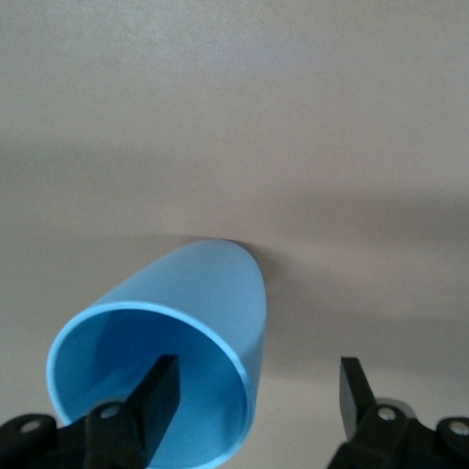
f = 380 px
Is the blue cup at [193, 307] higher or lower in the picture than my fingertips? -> higher
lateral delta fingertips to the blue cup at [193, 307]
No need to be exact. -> left by 2cm
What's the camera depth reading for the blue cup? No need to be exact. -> 13cm
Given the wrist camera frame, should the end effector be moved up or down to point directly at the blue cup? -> up
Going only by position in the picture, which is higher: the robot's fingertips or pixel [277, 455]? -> the robot's fingertips
